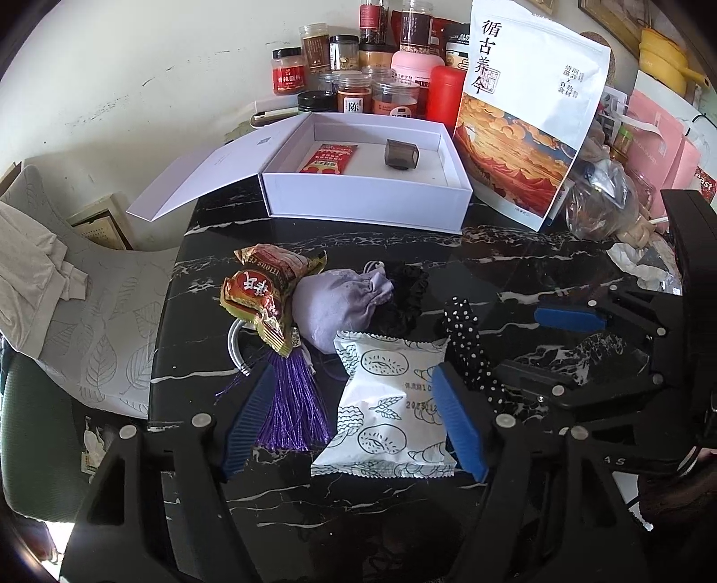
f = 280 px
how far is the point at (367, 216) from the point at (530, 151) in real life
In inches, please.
8.7in.
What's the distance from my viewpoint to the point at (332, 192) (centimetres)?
27.7cm.
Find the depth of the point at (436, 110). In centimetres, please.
39.8cm.
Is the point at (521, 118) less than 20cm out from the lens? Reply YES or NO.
NO.
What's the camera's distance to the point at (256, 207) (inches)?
12.7in.
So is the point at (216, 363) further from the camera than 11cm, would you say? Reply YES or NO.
YES.
